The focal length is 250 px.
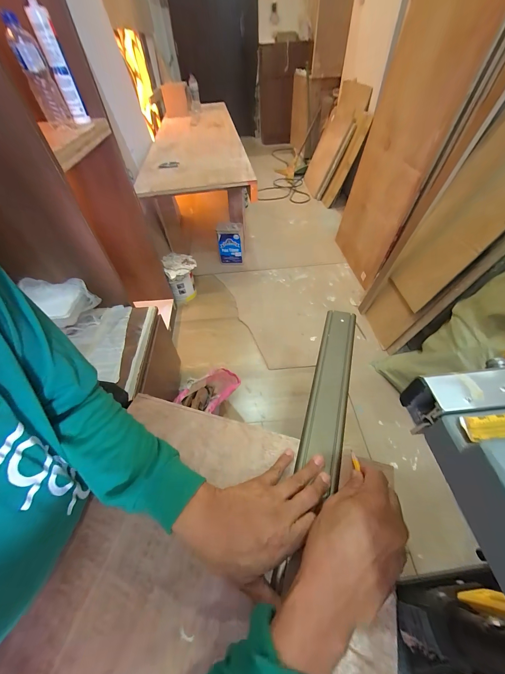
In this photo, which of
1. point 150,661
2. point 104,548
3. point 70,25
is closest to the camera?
point 150,661

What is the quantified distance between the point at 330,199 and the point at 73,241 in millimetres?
1970

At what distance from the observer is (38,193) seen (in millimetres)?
596

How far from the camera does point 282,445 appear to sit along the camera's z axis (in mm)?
392

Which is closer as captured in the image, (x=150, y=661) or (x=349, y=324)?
(x=150, y=661)

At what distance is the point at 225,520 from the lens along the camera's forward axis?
27.6cm

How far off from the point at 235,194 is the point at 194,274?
52.2 cm

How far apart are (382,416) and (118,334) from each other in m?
0.985

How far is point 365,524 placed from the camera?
24.0cm

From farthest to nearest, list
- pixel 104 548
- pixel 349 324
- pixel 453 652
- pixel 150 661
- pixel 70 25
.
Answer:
pixel 70 25
pixel 349 324
pixel 104 548
pixel 150 661
pixel 453 652

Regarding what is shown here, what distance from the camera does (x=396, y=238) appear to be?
1.192 metres

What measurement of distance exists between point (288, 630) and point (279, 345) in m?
1.052

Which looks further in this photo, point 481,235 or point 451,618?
point 481,235

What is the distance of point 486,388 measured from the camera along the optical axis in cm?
14.4

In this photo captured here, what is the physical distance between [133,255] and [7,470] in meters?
1.136

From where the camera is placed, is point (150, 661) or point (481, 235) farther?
point (481, 235)

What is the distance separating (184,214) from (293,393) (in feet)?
6.204

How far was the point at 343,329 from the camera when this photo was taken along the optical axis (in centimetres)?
54.2

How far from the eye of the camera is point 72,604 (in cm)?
29.9

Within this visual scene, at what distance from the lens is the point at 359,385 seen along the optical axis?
1.086m

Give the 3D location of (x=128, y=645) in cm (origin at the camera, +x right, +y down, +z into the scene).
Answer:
(-13.6, 33.7, 27.7)

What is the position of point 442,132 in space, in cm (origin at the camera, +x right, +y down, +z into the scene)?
(70.7, -76.1, 94.5)

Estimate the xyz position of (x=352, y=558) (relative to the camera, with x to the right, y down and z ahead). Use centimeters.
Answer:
(9.0, 19.8, 22.7)
